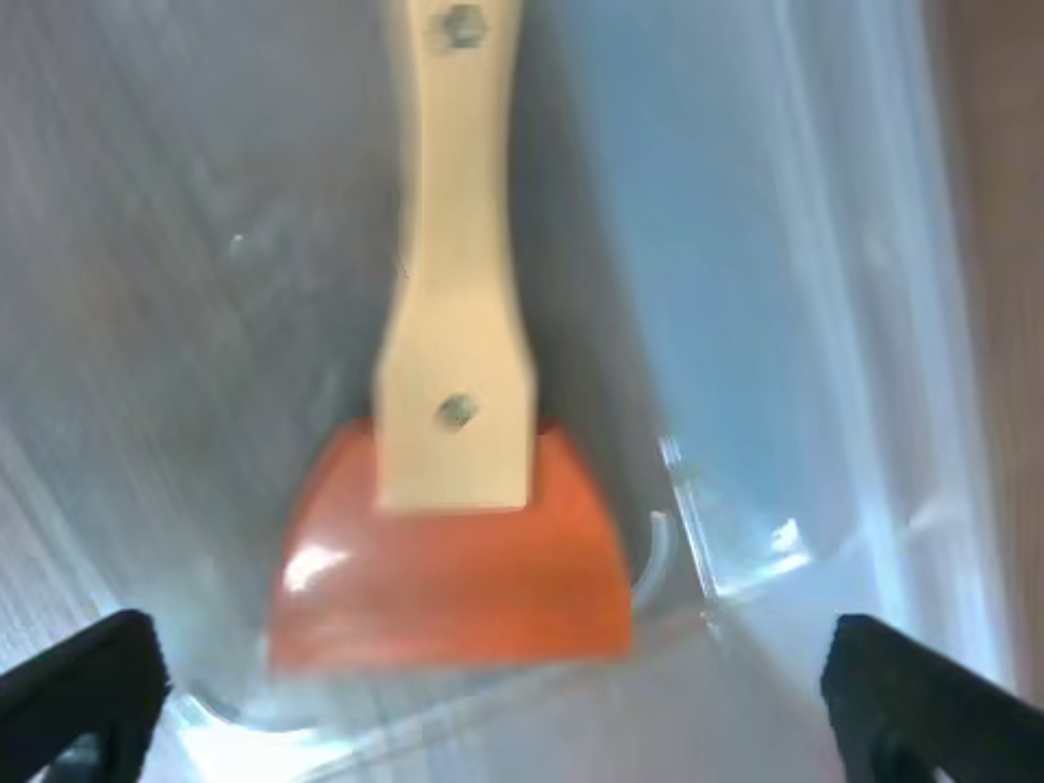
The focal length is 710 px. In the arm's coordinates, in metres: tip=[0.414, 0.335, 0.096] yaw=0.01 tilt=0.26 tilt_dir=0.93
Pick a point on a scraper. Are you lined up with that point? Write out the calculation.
Scraper: pixel (455, 436)
Spot straight below the gripper: (433, 456)
Offset right in the picture ≈ 0.006 m
Offset up in the picture ≈ 0.005 m
Picture right, in the arm's axes = (cos(yaw), sin(yaw)) = (cos(0.01), sin(0.01)) = (1.000, 0.010)
Picture up, in the arm's axes = (-sin(yaw), cos(yaw)) = (-0.010, 1.000)
Move = offset right × picture right + offset up × picture up = 0.006 × (1.000, 0.010) + 0.005 × (-0.010, 1.000) = (0.006, 0.005) m
New position = tip + move = (0.414, 0.335) + (0.006, 0.005) = (0.420, 0.340) m
Length of the move = √(0.006² + 0.005²) = 0.008 m
Lined up (within 0.02 m)? 0.008 < 0.02, so yes
